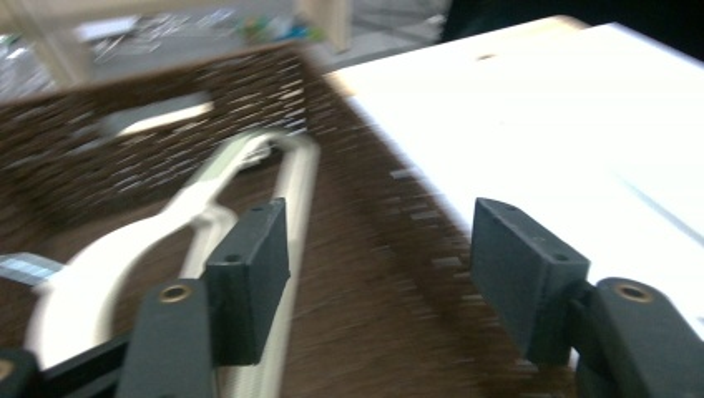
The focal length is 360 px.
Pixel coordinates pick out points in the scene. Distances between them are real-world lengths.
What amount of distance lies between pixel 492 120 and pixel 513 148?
0.170 ft

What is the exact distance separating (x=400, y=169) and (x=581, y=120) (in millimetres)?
338

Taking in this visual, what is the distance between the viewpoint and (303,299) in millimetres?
275

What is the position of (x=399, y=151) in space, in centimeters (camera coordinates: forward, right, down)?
(24.0, 3.2, -3.1)

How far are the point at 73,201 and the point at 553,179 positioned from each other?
0.459 m

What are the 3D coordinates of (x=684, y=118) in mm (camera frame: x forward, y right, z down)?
(458, 429, -102)

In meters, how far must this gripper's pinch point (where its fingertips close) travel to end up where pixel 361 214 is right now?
0.210

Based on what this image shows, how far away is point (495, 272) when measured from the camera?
0.090 meters

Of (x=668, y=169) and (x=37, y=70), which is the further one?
(x=37, y=70)

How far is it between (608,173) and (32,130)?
1.736ft

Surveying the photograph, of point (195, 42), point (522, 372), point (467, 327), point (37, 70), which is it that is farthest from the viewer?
point (195, 42)

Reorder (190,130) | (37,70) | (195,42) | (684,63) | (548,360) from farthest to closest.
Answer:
(195,42) > (37,70) > (684,63) > (190,130) > (548,360)

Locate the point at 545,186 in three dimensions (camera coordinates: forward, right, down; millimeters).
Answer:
(372, 203, -12)

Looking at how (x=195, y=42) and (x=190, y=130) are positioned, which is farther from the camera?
(x=195, y=42)

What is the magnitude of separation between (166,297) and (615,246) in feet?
1.248

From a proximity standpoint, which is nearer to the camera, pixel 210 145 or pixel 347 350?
pixel 347 350

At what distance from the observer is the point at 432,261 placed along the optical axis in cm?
24.4

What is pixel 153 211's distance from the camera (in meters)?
0.328

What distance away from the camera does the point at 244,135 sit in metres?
0.333

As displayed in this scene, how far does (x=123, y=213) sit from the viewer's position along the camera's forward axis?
1.063ft

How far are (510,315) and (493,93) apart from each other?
0.455 meters

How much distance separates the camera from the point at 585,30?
24.09 inches

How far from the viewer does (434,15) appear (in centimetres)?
198.6

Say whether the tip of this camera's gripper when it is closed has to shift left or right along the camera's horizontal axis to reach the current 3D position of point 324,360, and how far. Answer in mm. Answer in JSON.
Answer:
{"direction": "left", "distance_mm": 29}

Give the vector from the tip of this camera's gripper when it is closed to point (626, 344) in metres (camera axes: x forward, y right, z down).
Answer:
(-0.059, 0.031, 0.015)

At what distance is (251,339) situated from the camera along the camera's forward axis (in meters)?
0.074

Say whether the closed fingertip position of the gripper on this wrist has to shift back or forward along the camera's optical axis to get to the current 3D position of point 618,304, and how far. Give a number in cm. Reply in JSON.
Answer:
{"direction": "back", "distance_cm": 5.1}
